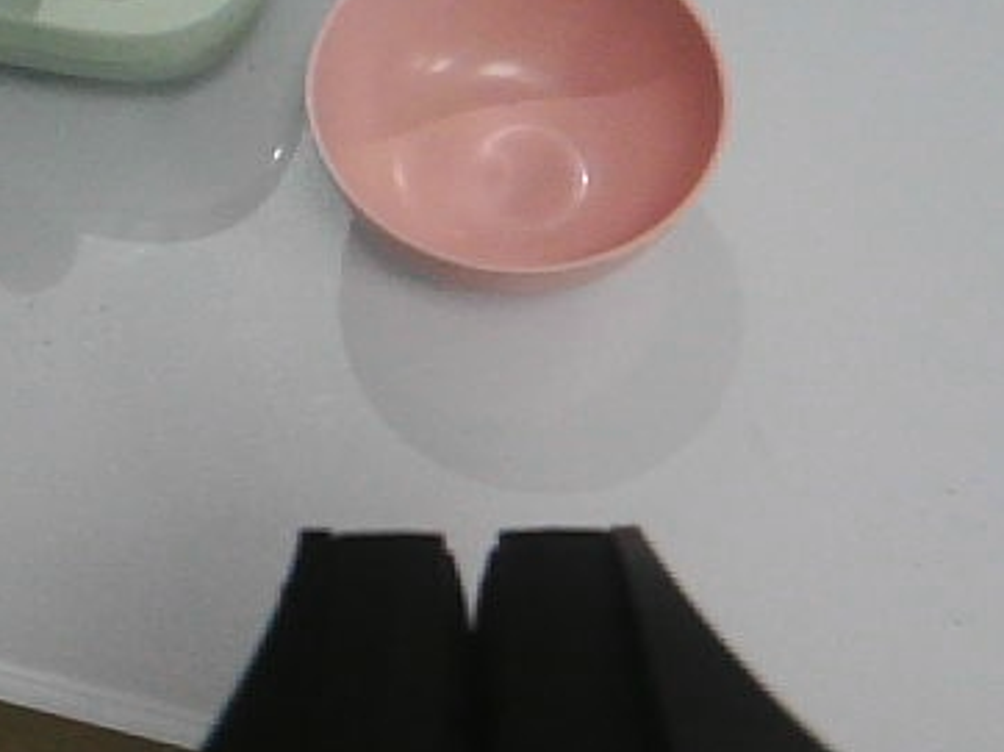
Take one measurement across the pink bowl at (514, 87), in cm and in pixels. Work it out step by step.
Actual size ≈ 13.4 cm
Edge pixels: (309, 101), (725, 101)
Apparent size = 725 - 309 = 416 px
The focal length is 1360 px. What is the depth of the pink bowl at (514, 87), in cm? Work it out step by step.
Distance = focal length · actual size / apparent size = 1360 · 13.4 / 416 = 43.8 cm
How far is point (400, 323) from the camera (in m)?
0.46
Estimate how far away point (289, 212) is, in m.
0.47
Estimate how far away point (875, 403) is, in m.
0.45
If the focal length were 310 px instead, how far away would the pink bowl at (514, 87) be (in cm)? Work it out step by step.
Distance = focal length · actual size / apparent size = 310 · 13.4 / 416 = 10.0 cm
